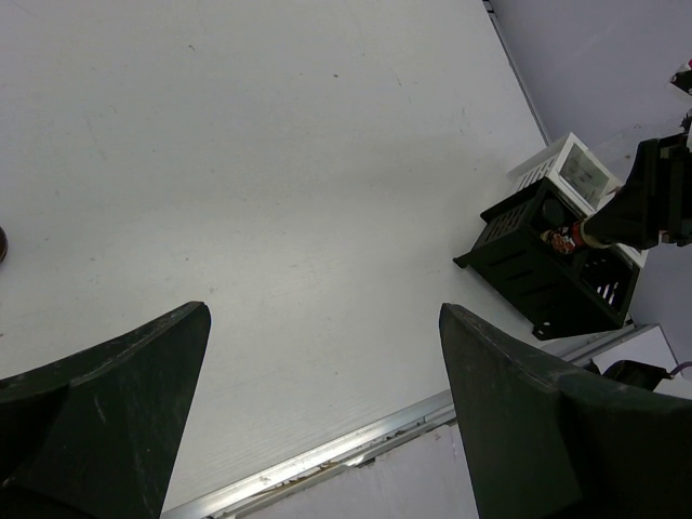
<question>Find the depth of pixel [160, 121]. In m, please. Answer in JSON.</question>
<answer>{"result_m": 0.513}</answer>
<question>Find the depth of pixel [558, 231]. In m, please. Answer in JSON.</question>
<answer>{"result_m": 0.513}</answer>
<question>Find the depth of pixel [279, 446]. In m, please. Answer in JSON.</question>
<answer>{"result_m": 0.462}</answer>
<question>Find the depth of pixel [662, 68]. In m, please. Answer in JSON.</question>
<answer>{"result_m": 0.662}</answer>
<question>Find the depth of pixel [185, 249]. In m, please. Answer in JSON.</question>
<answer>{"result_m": 0.483}</answer>
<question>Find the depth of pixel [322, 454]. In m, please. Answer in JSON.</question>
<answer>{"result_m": 0.476}</answer>
